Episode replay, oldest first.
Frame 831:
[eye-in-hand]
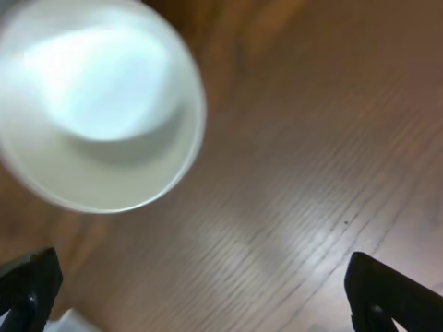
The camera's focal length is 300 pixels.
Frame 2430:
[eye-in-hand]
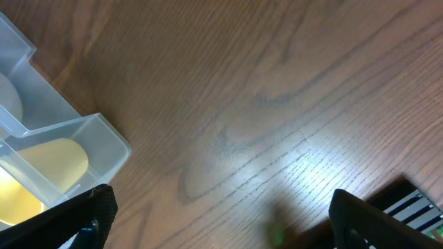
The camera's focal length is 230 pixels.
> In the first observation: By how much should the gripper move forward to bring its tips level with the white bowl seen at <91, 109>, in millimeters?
Approx. 128mm.
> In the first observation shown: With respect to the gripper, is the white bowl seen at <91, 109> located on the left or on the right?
For the white bowl seen at <91, 109>, it's left.
